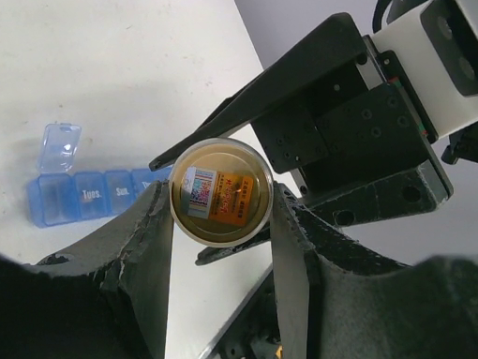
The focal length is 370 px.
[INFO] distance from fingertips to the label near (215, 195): 0.015 m
